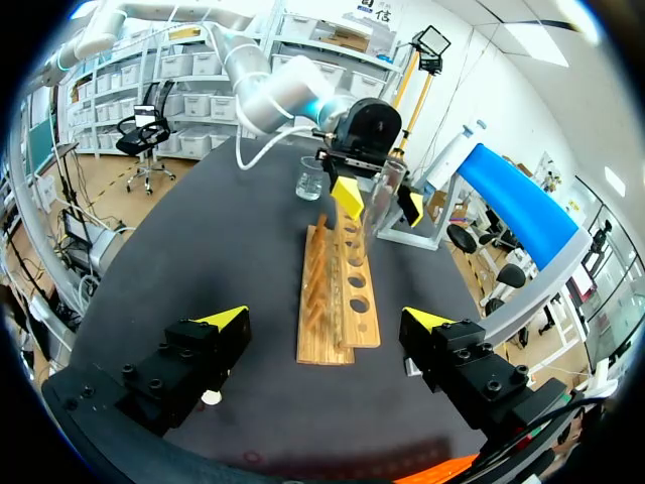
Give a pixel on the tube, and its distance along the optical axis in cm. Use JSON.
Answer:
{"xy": [383, 197], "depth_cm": 18.7}

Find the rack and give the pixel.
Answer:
(338, 283)

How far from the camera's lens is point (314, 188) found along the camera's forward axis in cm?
46.0

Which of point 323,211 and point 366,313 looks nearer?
point 366,313

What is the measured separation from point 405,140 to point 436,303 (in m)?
1.879

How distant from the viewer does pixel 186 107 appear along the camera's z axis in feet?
4.680

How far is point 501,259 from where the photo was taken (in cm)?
225.6

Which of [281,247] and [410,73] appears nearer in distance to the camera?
[281,247]

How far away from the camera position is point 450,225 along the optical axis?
1.559 metres

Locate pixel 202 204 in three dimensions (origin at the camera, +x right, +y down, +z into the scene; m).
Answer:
(-0.250, -0.063, 0.373)

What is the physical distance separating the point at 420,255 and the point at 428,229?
13.6 cm

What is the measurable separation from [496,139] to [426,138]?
4.038 feet

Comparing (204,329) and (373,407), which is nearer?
(204,329)

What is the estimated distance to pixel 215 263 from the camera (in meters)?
0.286

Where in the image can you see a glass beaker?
(309,184)

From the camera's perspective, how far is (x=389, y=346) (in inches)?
10.22

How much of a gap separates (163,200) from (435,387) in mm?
501

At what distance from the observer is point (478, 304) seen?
58.36 inches

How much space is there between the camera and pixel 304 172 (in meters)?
0.436

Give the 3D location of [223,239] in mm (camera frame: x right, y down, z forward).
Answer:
(-172, 7, 326)
